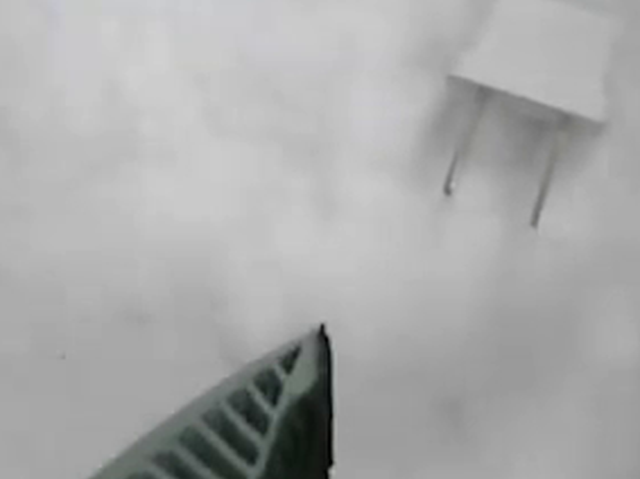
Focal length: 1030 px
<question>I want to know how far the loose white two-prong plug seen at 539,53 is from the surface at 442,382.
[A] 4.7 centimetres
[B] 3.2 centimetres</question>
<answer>[A]</answer>
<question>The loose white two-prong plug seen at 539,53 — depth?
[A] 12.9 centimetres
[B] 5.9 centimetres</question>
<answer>[A]</answer>
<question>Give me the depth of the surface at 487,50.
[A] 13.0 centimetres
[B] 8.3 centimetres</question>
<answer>[A]</answer>
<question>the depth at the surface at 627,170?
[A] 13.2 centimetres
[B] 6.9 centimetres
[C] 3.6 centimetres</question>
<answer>[A]</answer>
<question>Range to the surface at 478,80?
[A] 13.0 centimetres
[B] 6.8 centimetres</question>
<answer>[A]</answer>
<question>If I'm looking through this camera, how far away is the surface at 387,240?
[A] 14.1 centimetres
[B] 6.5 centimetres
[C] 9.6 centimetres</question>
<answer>[A]</answer>
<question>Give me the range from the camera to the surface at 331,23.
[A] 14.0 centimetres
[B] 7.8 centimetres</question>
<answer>[A]</answer>
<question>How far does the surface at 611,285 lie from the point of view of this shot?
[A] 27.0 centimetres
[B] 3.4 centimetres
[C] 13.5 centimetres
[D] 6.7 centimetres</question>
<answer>[C]</answer>
